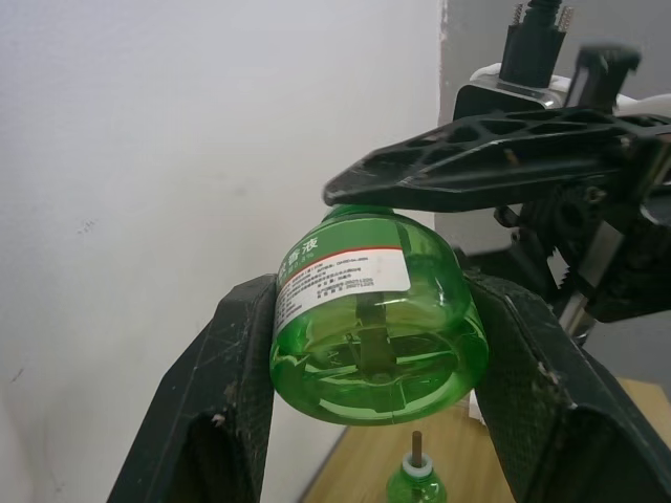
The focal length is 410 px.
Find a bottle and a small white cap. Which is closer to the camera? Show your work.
Bottle: at (381, 345), depth: about 7.2 cm
Small white cap: at (415, 472), depth: about 28.3 cm
Depths: 7.2 < 28.3
Closer: bottle
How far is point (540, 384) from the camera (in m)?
0.061
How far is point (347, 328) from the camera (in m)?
0.070
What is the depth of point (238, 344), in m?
0.067
